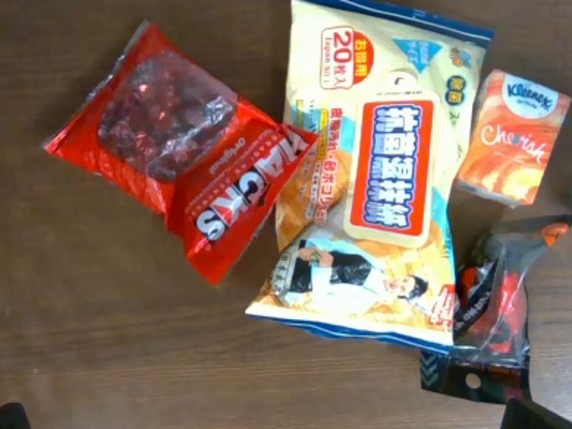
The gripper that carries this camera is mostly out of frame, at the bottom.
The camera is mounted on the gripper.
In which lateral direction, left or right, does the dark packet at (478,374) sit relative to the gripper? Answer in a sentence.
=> In the photo, the dark packet at (478,374) is found to the right of the gripper.
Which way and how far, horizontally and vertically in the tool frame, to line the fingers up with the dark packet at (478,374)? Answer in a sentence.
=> Aligning the claw with the dark packet at (478,374) in the gripper's frame takes 14.1 centimetres to the right and 13.8 centimetres down.
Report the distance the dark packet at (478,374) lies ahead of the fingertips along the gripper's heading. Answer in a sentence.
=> The forward distance from the fingertips along the approach axis to the dark packet at (478,374) is 18.2 centimetres.
